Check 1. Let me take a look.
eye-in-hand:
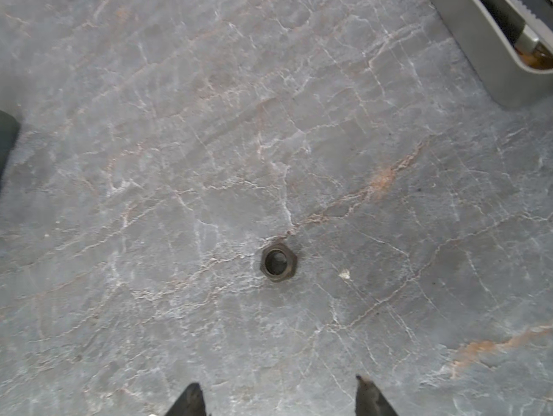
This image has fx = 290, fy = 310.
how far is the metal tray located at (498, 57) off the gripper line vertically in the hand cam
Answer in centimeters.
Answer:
9.7 centimetres up
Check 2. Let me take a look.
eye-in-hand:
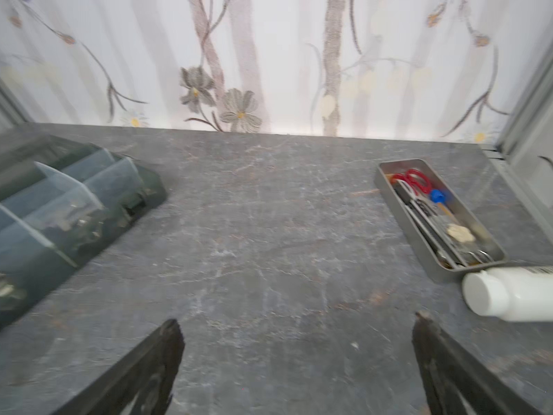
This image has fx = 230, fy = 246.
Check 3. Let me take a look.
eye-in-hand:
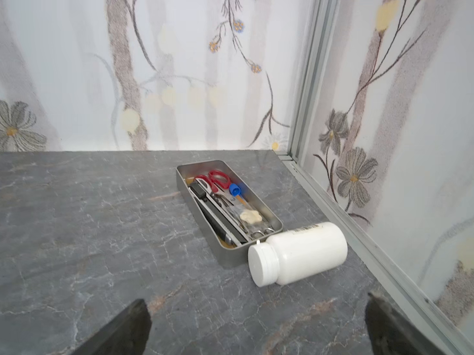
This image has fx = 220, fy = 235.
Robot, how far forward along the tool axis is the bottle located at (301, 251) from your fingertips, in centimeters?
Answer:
roughly 11.1 centimetres
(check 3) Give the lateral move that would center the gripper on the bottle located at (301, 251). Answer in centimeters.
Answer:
4.9 centimetres right
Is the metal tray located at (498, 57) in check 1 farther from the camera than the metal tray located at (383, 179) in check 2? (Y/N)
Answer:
N
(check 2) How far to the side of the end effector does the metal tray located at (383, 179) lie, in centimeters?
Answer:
14.5 centimetres right
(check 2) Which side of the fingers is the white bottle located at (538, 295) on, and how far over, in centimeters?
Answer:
23.7 centimetres right
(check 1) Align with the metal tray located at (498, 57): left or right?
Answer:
right
